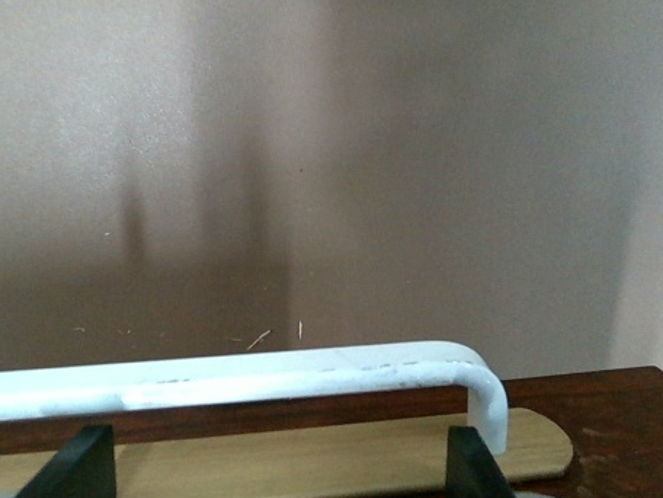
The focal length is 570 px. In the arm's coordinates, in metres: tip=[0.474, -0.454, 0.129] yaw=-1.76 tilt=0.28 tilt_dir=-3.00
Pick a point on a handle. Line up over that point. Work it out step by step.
Handle: at (183, 383)
Spot straight below the gripper: (283, 442)
Error right in the image ~ -0.023 m
Error up in the image ~ 0.030 m
Image right, in the arm's axes = (cos(yaw), sin(yaw)) = (cos(-1.76), sin(-1.76)) = (-0.188, -0.982)
Image up, in the arm's axes = (-sin(yaw), cos(yaw)) = (0.982, -0.188)
Move = error right * image right + error up * image up = -0.023 * (-0.188, -0.982) + 0.030 * (0.982, -0.188) = (0.034, 0.017) m
New position = tip + move = (0.474, -0.454) + (0.034, 0.017) = (0.508, -0.437) m
Length of the move = sqrt(0.034**2 + 0.017**2) = 0.038 m
Lined up before moving (within 0.02 m)? 0.038 >= 0.02, so no
